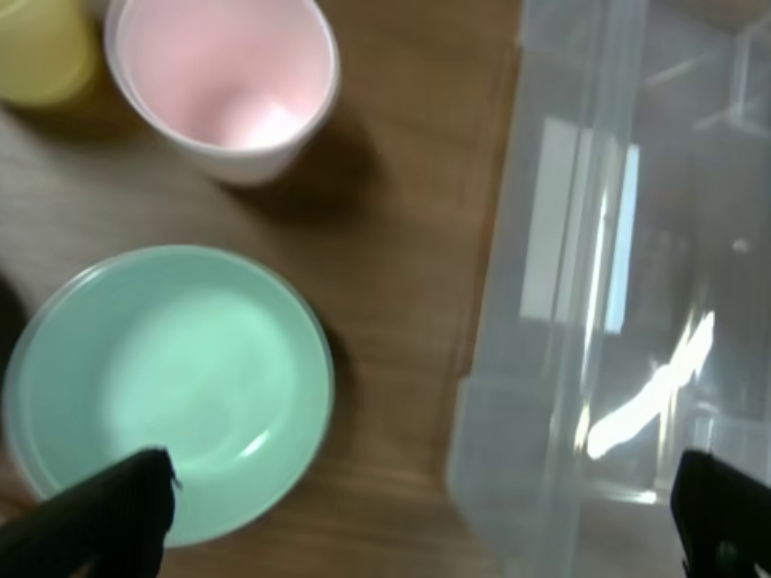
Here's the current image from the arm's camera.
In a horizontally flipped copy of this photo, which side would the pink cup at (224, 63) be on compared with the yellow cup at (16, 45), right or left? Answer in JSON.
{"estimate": "left"}
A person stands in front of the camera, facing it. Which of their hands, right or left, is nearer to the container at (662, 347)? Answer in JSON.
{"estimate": "left"}
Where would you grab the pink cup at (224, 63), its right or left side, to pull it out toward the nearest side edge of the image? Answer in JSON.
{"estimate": "left"}
